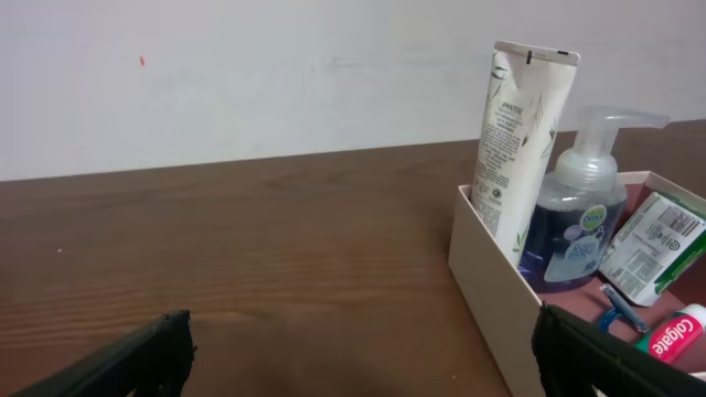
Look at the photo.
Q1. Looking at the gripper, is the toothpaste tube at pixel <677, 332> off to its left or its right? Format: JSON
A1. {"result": "right"}

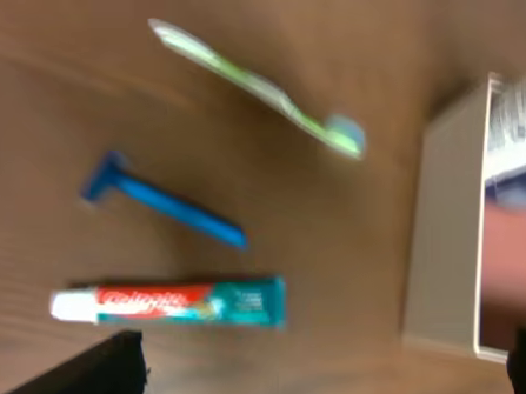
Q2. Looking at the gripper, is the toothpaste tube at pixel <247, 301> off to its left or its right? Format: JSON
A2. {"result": "left"}

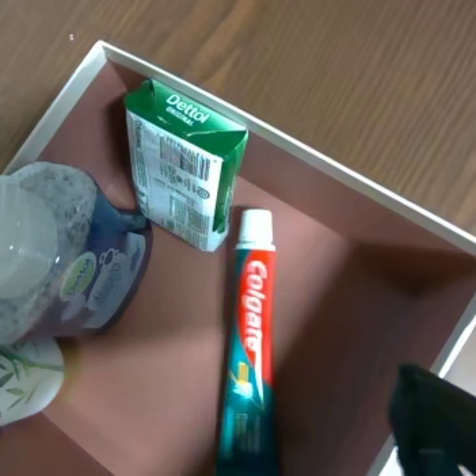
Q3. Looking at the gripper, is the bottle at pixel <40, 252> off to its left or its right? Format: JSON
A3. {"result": "left"}

